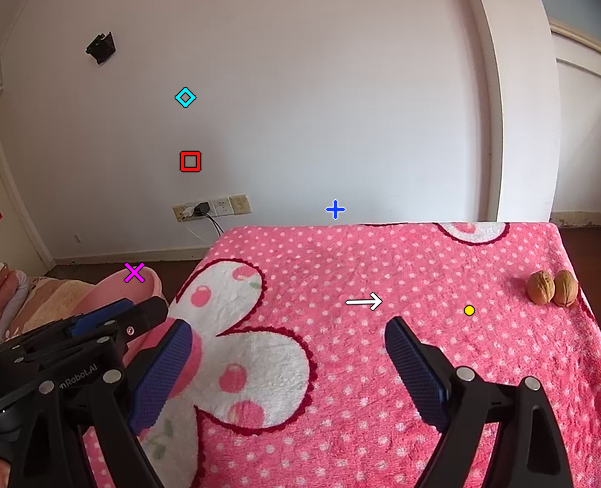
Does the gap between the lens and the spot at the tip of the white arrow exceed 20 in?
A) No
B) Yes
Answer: A)
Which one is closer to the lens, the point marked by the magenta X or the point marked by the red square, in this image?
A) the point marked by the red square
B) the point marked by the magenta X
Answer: B)
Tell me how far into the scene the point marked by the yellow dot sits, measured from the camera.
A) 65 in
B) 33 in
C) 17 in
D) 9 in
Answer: D)
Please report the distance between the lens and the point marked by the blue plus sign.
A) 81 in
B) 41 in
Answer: B)
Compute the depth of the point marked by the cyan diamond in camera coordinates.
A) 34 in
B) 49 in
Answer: A)
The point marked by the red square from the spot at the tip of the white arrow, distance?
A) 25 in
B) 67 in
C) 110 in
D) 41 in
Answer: D)
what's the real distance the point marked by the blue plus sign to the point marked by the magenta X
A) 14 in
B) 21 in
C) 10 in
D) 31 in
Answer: D)
